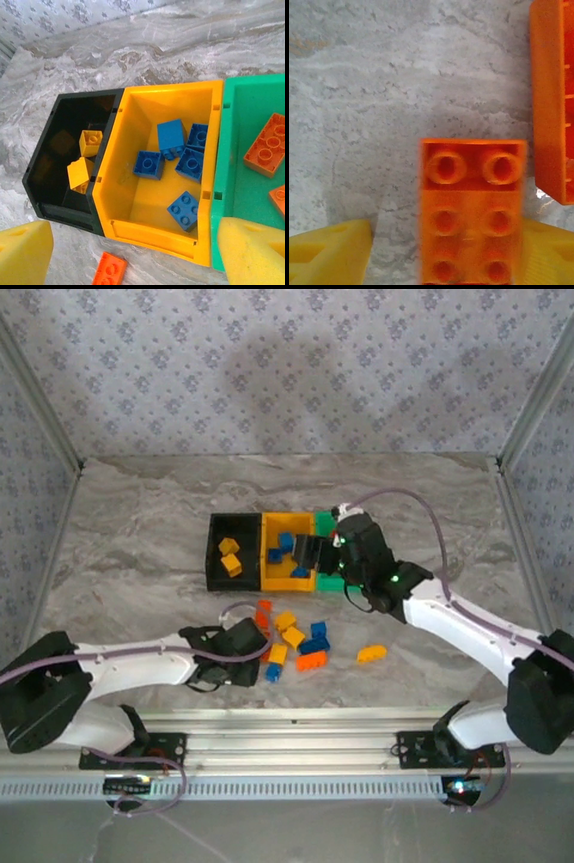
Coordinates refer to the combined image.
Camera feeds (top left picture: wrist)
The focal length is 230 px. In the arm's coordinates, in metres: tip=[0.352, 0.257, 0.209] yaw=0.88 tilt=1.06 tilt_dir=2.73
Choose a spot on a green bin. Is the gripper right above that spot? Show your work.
Green bin: pixel (238, 100)
Going straight down, the gripper lands at: (208, 258)
Error right in the image ≈ 0.062 m
Error up in the image ≈ 0.148 m
Image right, in the arm's axes = (cos(yaw), sin(yaw)) = (cos(0.88), sin(0.88)) = (0.637, 0.771)
Image up, in the arm's axes = (-sin(yaw), cos(yaw)) = (-0.771, 0.637)
Move = error right · image right + error up · image up = 0.062 · (0.637, 0.771) + 0.148 · (-0.771, 0.637) = (-0.075, 0.142) m
Goal = tip + move = (0.352, 0.257) + (-0.075, 0.142) = (0.277, 0.399) m
Length of the move = √((-0.075)² + 0.142²) = 0.161 m
Lined up (within 0.02 m)? 0.161 ≥ 0.02, so no
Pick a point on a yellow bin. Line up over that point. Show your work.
Yellow bin: pixel (138, 113)
Going straight down, the gripper lands at: (208, 258)
Error right in the image ≈ -0.057 m
Error up in the image ≈ 0.175 m
Image right, in the arm's axes = (cos(yaw), sin(yaw)) = (cos(0.88), sin(0.88)) = (0.637, 0.771)
Image up, in the arm's axes = (-sin(yaw), cos(yaw)) = (-0.771, 0.637)
Move = error right · image right + error up · image up = -0.057 · (0.637, 0.771) + 0.175 · (-0.771, 0.637) = (-0.171, 0.068) m
Goal = tip + move = (0.352, 0.257) + (-0.171, 0.068) = (0.181, 0.325) m
Length of the move = √((-0.171)² + 0.068²) = 0.184 m
Lined up before the move (within 0.02 m)? 0.184 ≥ 0.02, so no
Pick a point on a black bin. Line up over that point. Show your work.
Black bin: pixel (42, 178)
Going straight down, the gripper lands at: (208, 258)
Error right in the image ≈ -0.207 m
Error up in the image ≈ 0.112 m
Image right, in the arm's axes = (cos(yaw), sin(yaw)) = (cos(0.88), sin(0.88)) = (0.637, 0.771)
Image up, in the arm's axes = (-sin(yaw), cos(yaw)) = (-0.771, 0.637)
Move = error right · image right + error up · image up = -0.207 · (0.637, 0.771) + 0.112 · (-0.771, 0.637) = (-0.218, -0.088) m
Goal = tip + move = (0.352, 0.257) + (-0.218, -0.088) = (0.134, 0.169) m
Length of the move = √((-0.218)² + (-0.088)²) = 0.235 m
Lined up before the move (within 0.02 m)? 0.235 ≥ 0.02, so no
